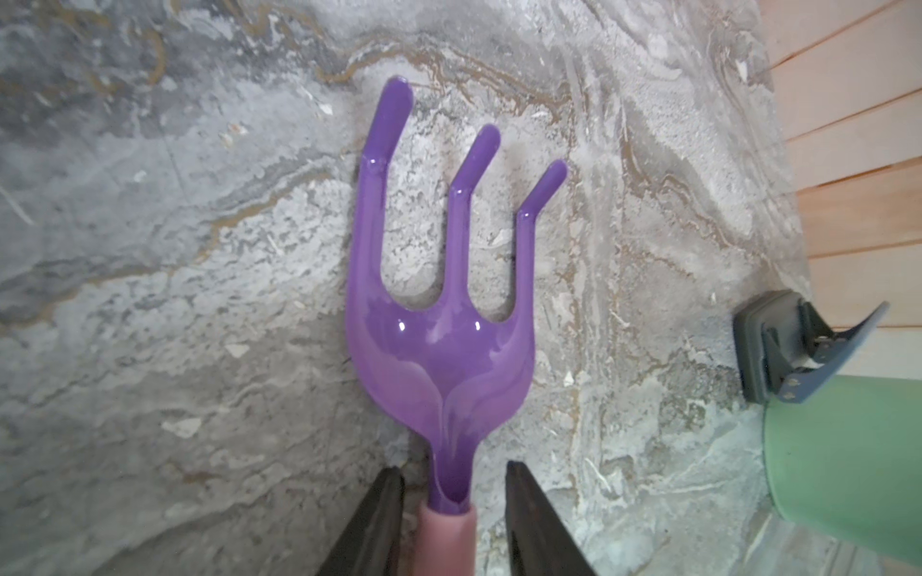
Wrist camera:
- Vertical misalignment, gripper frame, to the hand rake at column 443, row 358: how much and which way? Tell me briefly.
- It's 2.3 centimetres up.
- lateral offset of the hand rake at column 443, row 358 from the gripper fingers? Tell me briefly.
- 0.3 centimetres to the left.
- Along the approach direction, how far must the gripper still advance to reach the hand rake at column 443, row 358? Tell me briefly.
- About 2.2 centimetres, forward only.
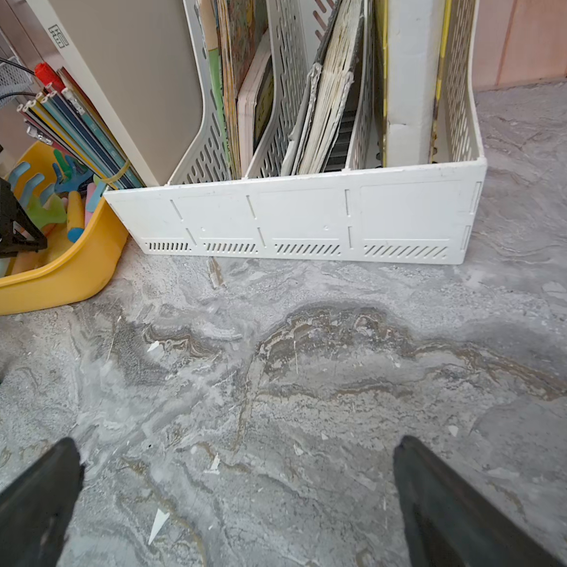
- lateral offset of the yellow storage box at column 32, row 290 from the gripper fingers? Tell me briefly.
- 23.2 centimetres to the left.
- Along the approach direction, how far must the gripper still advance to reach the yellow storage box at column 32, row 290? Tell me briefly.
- About 25.1 centimetres, forward only.
